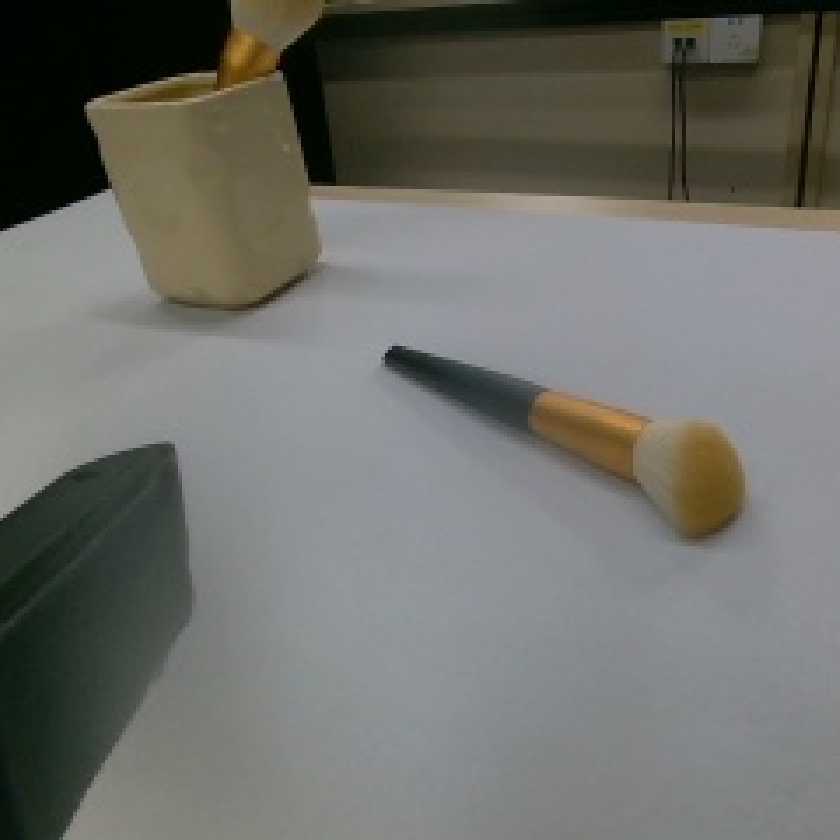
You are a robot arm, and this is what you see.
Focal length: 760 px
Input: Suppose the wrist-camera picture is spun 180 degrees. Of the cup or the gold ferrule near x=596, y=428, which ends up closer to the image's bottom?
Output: the cup
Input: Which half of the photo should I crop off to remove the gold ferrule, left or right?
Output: right
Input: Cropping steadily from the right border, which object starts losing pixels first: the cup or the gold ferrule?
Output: the gold ferrule
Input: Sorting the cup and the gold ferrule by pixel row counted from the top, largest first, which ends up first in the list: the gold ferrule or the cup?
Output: the gold ferrule
